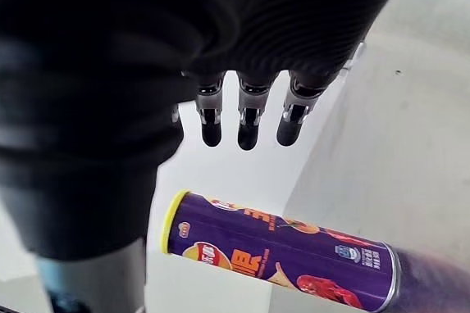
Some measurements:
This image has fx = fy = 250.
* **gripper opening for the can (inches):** 2.1
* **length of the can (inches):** 7.3
